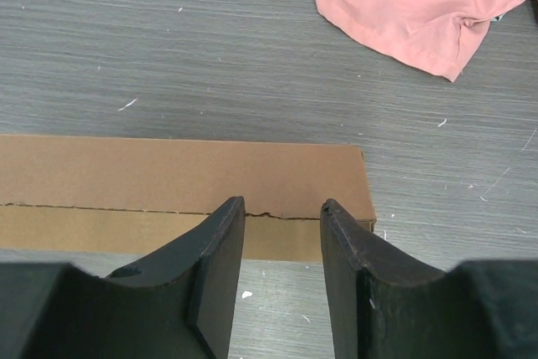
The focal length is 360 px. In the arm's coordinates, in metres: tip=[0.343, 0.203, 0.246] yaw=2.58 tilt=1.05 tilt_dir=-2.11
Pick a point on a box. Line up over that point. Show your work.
Box: pixel (39, 192)
Going straight down, the gripper lands at: (283, 209)
Offset right in the image ≈ -0.126 m
Offset up in the image ≈ 0.009 m
Image right, in the arm's axes = (cos(yaw), sin(yaw)) = (cos(2.58), sin(2.58)) = (-0.846, 0.533)
Image up, in the arm's axes = (-sin(yaw), cos(yaw)) = (-0.533, -0.846)
Move = offset right × image right + offset up × image up = -0.126 × (-0.846, 0.533) + 0.009 × (-0.533, -0.846) = (0.102, -0.075) m
New position = tip + move = (0.343, 0.203) + (0.102, -0.075) = (0.445, 0.128) m
Distance to move = √(0.102² + (-0.075)²) = 0.127 m
Already lined up (within 0.02 m)? 0.127 ≥ 0.02, so no
